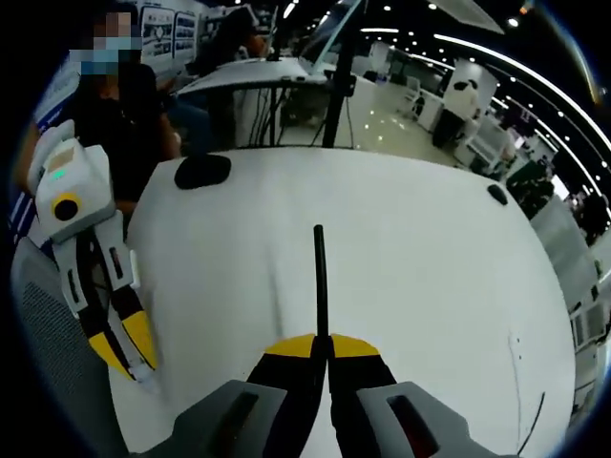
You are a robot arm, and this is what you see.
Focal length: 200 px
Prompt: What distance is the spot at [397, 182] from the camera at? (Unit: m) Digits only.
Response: 0.360

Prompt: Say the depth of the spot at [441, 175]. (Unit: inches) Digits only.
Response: 17.1

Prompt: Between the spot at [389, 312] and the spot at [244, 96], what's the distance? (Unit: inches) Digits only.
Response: 61.3

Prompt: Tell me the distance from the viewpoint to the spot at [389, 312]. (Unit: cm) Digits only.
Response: 20.6

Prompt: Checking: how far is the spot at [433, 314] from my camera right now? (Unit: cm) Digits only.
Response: 21.0

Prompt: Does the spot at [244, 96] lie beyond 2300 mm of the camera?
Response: no

